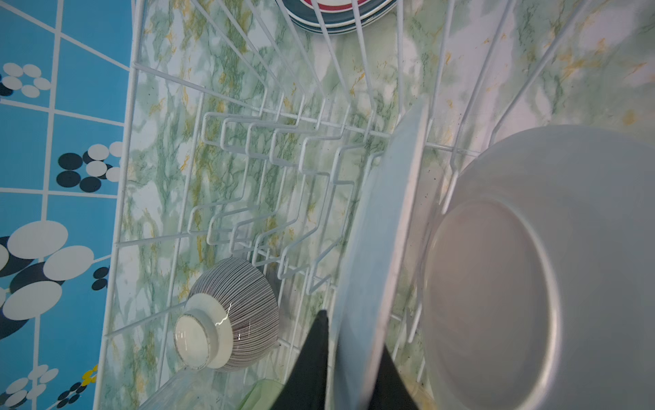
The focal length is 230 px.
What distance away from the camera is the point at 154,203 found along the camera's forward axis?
35.2cm

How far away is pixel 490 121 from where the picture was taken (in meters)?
0.20

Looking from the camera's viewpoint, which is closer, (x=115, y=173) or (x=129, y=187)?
(x=129, y=187)

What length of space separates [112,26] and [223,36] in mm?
211

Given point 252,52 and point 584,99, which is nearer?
point 584,99

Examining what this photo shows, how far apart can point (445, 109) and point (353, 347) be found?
0.21m

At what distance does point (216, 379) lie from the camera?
260 mm

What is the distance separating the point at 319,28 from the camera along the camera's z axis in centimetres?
22.3

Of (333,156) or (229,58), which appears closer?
(333,156)

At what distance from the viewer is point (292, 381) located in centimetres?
6.0

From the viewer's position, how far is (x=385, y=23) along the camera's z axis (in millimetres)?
227

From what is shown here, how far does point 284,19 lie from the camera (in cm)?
26.4

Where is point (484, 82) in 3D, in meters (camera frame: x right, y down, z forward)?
(0.124, -0.087, 0.201)

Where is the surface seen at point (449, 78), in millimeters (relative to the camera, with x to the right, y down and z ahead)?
(97, -95, 210)

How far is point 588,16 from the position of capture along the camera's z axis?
0.576 feet

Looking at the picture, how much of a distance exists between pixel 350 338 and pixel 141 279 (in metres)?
0.46

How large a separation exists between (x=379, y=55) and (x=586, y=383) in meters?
0.24
